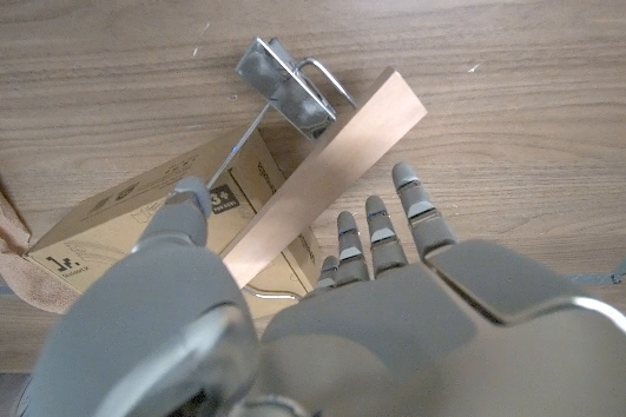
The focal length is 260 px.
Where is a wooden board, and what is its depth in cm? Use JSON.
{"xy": [366, 131], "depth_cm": 13.7}
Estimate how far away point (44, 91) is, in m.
0.201
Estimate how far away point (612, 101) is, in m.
0.199
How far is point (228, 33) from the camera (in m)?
0.177
